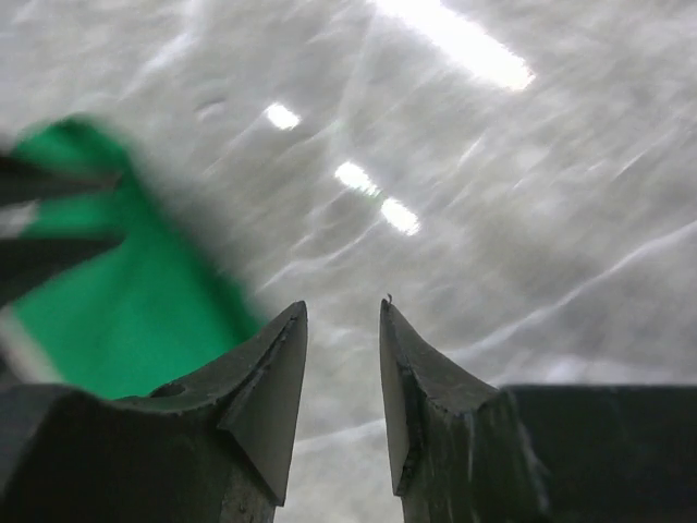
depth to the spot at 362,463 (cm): 26.5
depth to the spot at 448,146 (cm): 19.0
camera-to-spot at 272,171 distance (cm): 24.0
